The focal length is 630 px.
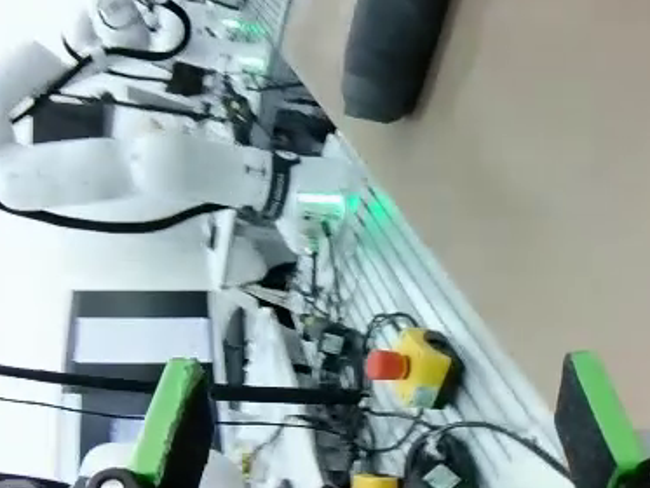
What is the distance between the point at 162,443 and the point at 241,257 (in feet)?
7.92

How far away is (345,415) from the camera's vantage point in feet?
3.29

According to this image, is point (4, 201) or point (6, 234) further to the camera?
point (6, 234)

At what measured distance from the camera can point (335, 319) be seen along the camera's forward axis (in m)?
1.16

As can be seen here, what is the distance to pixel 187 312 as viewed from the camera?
4.830ft

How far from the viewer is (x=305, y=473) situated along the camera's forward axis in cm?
113.5

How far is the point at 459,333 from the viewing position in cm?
75.3

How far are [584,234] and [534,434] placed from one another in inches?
12.26

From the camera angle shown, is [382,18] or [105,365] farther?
[105,365]

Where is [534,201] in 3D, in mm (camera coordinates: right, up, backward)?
(142, 29, -415)

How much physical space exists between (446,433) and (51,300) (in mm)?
3677

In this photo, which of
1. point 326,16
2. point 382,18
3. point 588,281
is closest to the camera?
point 588,281

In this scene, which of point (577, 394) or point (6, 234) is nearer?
point (577, 394)

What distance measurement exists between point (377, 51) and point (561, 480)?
0.44 m

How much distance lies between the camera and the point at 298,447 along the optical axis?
118.1cm

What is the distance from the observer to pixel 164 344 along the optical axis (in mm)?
1383

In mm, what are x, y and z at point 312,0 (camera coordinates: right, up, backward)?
(-27, 414, -1029)

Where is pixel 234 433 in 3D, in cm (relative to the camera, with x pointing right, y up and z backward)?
(-24.4, -49.5, -160.3)

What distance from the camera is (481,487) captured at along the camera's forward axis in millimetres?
663

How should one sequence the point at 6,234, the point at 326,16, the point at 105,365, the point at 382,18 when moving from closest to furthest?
the point at 382,18 < the point at 326,16 < the point at 105,365 < the point at 6,234

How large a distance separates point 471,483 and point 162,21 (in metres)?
1.00

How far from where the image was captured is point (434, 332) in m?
0.79

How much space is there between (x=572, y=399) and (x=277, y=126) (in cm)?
220.3
